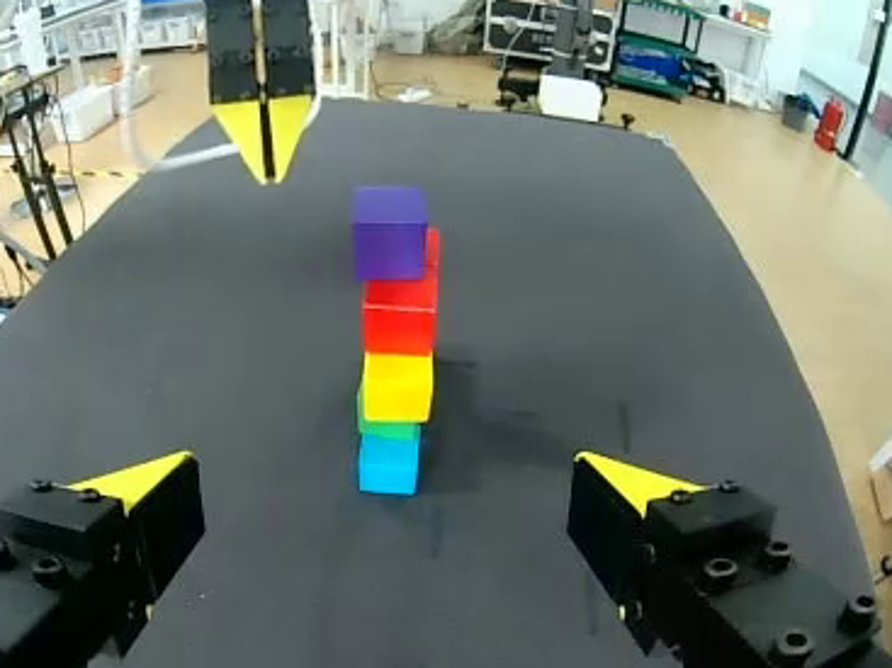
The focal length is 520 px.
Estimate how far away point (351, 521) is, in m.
0.252
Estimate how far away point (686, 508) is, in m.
0.065
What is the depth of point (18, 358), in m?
0.318
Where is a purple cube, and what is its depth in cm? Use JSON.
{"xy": [387, 231], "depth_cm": 20.6}
